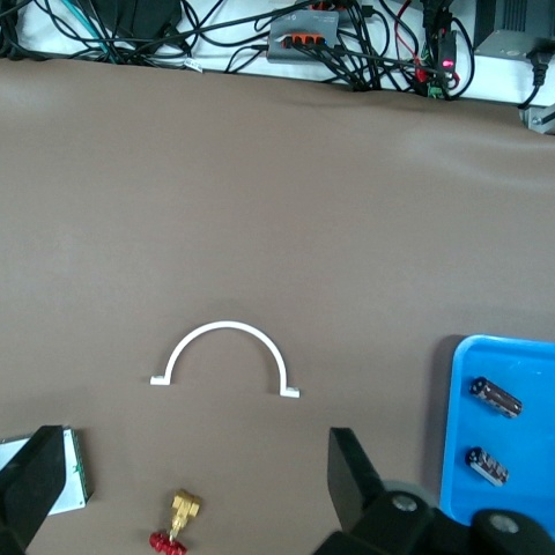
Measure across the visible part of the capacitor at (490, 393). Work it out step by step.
Real size: about 7.1 cm
Edges: (472, 381), (519, 412)
Size in pixels = sqrt((519 - 472)^2 + (412 - 381)^2) = 56 px
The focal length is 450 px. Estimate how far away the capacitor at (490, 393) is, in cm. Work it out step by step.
Depth = focal length * real size / size in pixels = 450 * 7.1 / 56 = 57.1 cm
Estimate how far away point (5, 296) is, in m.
0.61
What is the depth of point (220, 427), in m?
0.61
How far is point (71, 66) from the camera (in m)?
0.64
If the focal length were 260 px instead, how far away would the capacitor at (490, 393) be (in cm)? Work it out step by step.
Depth = focal length * real size / size in pixels = 260 * 7.1 / 56 = 33.0 cm
